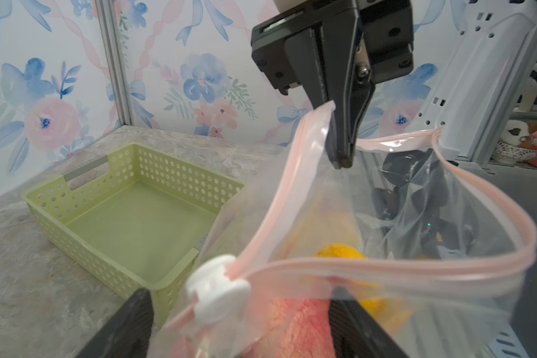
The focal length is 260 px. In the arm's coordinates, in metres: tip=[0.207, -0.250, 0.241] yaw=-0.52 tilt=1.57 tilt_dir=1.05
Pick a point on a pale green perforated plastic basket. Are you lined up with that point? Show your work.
Pale green perforated plastic basket: pixel (132, 223)
Going straight down, the gripper lands: below the image
Error right in the image ≈ -0.197 m
Error up in the image ≈ 0.296 m
Image right, in the arm's axes = (cos(yaw), sin(yaw)) = (cos(-0.52), sin(-0.52)) = (0.868, -0.497)
Image up, in the arm's axes = (-sin(yaw), cos(yaw)) = (0.497, 0.868)
Move = error right · image right + error up · image up = -0.197 · (0.868, -0.497) + 0.296 · (0.497, 0.868) = (-0.024, 0.355) m
New position = tip + move = (0.207, -0.250) + (-0.024, 0.355) = (0.183, 0.105) m
Length of the move = √((-0.024)² + 0.355²) = 0.356 m
Lined up (within 0.02 m)? 0.356 ≥ 0.02, so no
